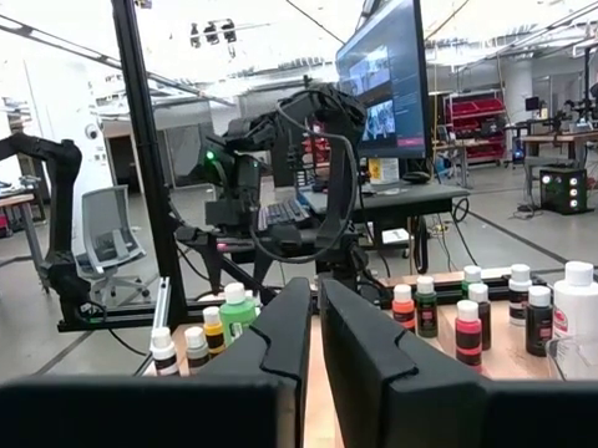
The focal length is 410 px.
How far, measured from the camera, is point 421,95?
1053mm

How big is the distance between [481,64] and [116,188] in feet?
15.26

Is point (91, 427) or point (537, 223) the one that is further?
point (537, 223)

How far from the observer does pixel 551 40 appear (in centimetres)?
520.2

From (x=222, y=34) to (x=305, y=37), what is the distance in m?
1.01

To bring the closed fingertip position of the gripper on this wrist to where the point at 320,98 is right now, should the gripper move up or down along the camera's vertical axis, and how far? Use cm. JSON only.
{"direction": "up", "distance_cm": 24.8}

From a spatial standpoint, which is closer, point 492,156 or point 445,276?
point 445,276

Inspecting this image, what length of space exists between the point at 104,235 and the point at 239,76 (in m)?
2.79

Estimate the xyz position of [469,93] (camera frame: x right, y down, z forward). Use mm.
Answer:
(2182, -1675, 5345)

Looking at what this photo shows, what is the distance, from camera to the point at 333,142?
80.9 cm

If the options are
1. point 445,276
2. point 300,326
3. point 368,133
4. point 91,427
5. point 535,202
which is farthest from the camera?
point 535,202

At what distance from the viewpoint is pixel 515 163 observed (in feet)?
18.63

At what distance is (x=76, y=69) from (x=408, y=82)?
136.31 inches

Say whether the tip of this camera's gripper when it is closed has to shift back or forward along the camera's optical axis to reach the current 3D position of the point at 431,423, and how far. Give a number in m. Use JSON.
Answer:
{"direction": "back", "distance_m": 0.063}

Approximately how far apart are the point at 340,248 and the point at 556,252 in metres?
3.37

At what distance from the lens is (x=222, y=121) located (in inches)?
204.44

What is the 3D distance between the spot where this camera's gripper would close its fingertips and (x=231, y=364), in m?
0.05

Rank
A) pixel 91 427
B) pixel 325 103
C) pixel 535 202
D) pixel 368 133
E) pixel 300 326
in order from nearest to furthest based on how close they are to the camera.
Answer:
pixel 91 427 → pixel 300 326 → pixel 325 103 → pixel 368 133 → pixel 535 202

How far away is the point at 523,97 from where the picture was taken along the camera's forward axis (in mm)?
5429

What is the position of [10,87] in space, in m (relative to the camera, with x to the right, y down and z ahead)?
(-3.130, -1.481, 4.235)

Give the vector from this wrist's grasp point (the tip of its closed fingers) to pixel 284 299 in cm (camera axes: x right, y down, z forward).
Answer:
(-0.8, -0.3, -2.0)

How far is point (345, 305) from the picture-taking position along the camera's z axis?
0.09m

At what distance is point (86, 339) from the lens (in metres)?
2.75

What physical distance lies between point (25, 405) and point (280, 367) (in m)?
0.04

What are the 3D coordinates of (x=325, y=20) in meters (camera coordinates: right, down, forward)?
(0.317, -2.450, 4.916)

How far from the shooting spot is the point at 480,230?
4.34 metres
